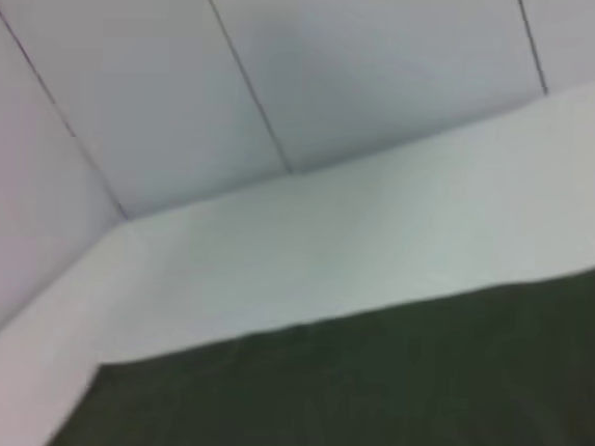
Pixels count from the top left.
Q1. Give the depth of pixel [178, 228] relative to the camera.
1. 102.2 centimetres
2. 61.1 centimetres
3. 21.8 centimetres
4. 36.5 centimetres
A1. 1. 102.2 centimetres

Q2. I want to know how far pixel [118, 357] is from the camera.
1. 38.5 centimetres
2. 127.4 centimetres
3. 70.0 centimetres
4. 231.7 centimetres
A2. 3. 70.0 centimetres

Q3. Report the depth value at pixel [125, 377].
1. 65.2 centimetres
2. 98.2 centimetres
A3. 1. 65.2 centimetres

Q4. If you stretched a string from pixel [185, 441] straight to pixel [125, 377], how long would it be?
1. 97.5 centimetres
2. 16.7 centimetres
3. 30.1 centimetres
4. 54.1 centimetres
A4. 2. 16.7 centimetres

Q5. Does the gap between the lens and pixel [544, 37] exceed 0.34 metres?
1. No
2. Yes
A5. 2. Yes

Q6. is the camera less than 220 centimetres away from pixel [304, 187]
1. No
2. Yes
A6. 2. Yes

